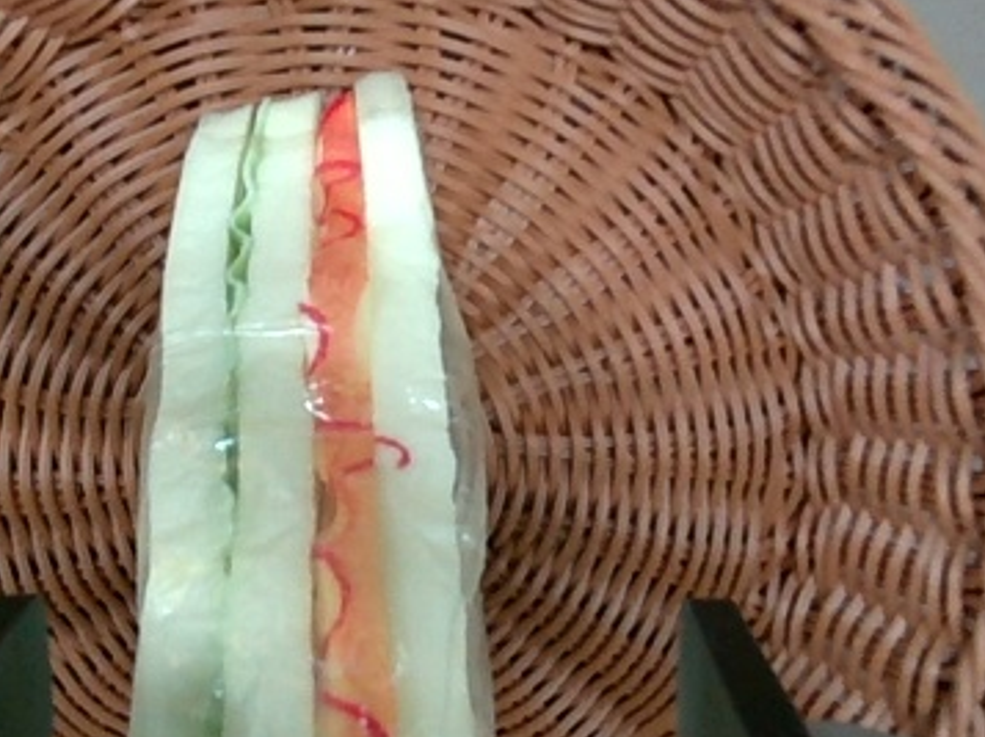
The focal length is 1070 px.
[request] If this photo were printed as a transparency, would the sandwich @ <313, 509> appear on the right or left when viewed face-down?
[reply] Right
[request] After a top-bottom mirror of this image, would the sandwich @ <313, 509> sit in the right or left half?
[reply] Left
